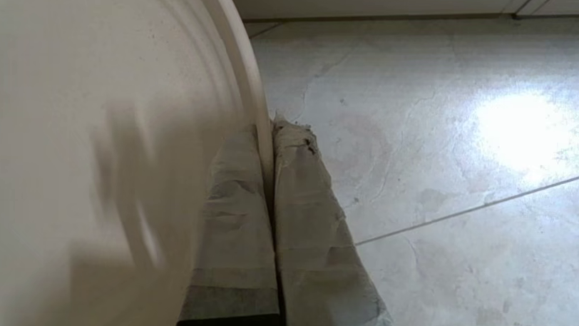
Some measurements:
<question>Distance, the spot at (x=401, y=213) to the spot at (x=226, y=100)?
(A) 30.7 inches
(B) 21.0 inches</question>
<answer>B</answer>
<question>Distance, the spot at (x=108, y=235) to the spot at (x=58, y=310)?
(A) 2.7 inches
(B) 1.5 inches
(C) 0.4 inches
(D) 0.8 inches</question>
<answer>B</answer>
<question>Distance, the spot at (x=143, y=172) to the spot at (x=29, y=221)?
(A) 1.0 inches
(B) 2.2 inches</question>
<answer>B</answer>
